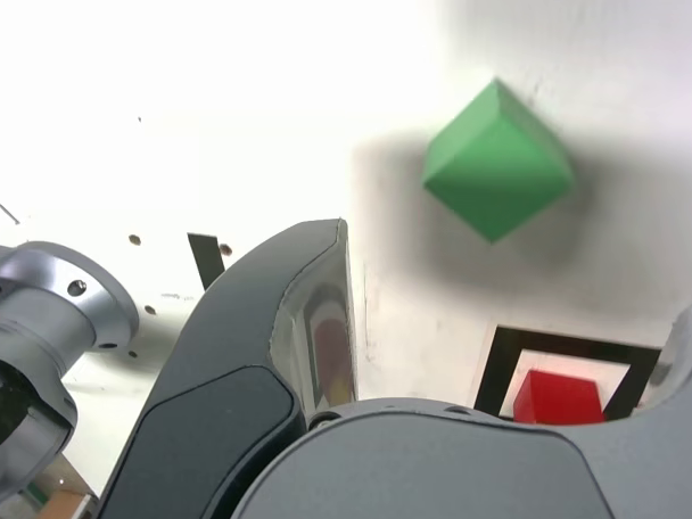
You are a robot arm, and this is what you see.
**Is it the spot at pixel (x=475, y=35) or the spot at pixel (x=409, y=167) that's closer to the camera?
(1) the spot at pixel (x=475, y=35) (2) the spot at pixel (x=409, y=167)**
(1)

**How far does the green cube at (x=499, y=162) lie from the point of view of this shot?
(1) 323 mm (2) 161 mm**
(2)

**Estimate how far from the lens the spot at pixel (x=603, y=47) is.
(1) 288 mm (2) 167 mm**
(2)

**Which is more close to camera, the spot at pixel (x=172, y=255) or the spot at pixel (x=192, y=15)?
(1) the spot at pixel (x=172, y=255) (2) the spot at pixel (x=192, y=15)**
(2)

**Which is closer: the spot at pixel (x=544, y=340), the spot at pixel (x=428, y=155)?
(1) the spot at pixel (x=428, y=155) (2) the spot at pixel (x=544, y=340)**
(1)

